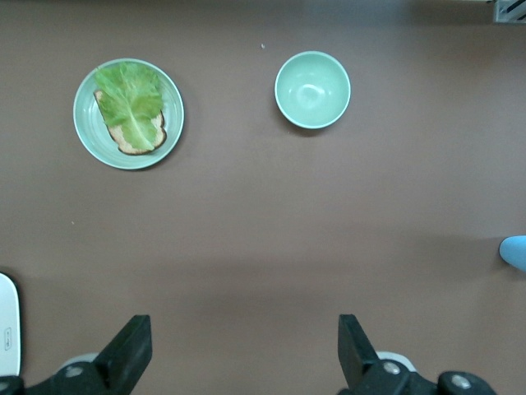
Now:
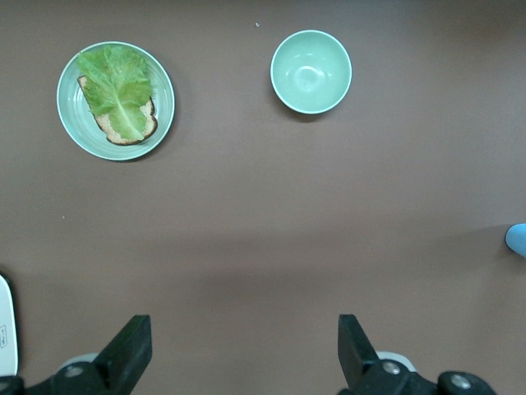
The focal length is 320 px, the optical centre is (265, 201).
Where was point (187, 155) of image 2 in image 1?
[194, 166]
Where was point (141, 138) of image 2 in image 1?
[151, 148]
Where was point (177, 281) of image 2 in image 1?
[180, 287]
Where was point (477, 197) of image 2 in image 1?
[471, 211]
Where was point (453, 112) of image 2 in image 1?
[446, 129]
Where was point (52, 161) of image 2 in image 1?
[65, 169]
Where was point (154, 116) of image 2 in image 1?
[164, 128]
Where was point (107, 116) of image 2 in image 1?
[119, 127]
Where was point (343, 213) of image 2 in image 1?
[342, 224]
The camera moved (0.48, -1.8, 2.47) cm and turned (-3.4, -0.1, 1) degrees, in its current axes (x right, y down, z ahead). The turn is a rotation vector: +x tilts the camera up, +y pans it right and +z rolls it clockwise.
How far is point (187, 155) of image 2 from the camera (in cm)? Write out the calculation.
Same point in image 1: (194, 166)
Lens distortion: small
Corrected for the turn = (194, 166) rotated by (3.4, 0.1, -1) degrees = (193, 148)
Shift in y = 148 - 155 = -7 px, too small to triangulate
Estimated depth ~ 58.1 cm
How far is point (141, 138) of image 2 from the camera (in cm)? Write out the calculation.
Same point in image 1: (151, 148)
Lens distortion: small
Corrected for the turn = (151, 148) rotated by (3.4, 0.1, -1) degrees = (149, 130)
Shift in x = 149 - 141 = 8 px, too small to triangulate
Estimated depth ~ 55.2 cm
